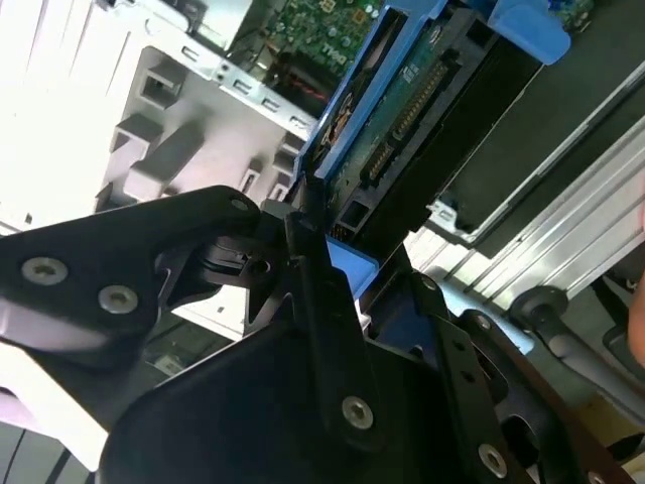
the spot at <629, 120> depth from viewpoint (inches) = 10.7
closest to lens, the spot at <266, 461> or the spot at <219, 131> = spot at <266, 461>
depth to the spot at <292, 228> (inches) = 4.5
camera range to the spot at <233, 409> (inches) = 2.6
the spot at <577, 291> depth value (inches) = 22.5
